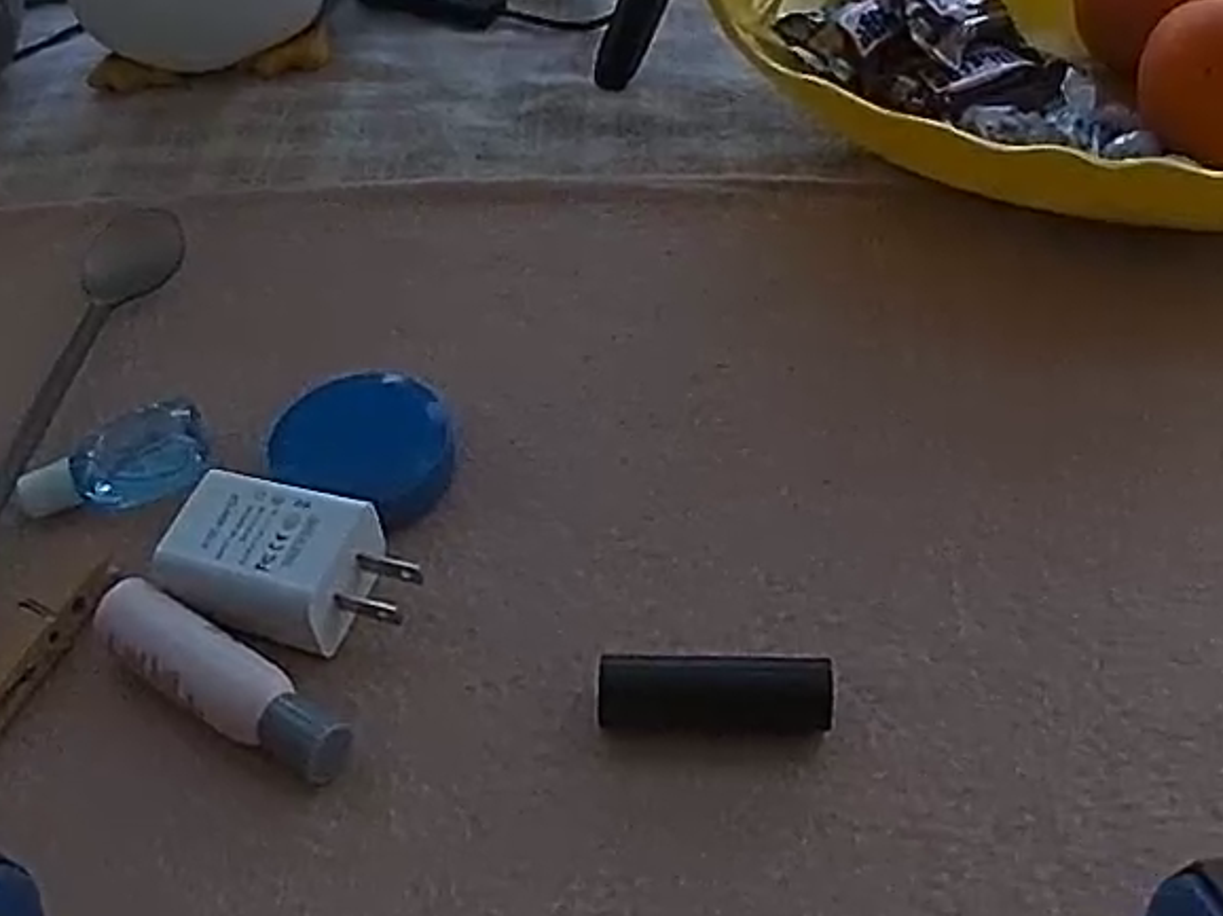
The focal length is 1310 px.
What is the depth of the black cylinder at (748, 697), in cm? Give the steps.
True size ≈ 5.2 cm
Edges: (595, 697), (834, 697)
Size in the image = 834 − 595 = 239 px
Depth = focal length × true size / size in the image = 1310 × 5.2 / 239 = 28.5 cm
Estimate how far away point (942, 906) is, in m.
0.255
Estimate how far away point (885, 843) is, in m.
0.266
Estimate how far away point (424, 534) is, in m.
0.333
